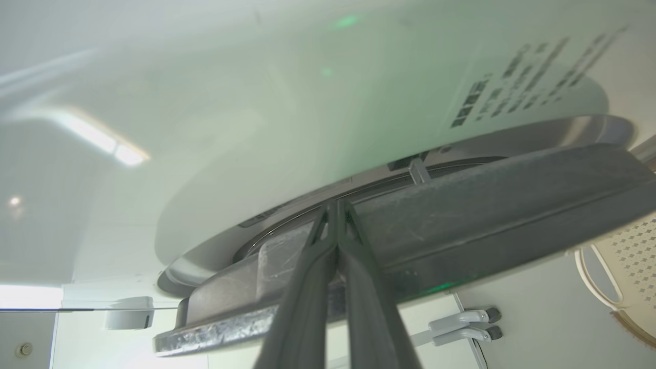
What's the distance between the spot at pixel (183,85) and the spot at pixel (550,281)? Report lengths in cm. roughly 78.7 cm
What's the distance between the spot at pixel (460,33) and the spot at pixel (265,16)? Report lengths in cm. roughly 5.6 cm
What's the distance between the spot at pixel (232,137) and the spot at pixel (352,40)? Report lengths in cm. roughly 4.9 cm
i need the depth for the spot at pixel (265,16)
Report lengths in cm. It's roughly 6.1 cm from the lens.
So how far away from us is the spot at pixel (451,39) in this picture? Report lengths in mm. Estimated at 75 mm.
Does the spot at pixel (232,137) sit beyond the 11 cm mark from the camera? No
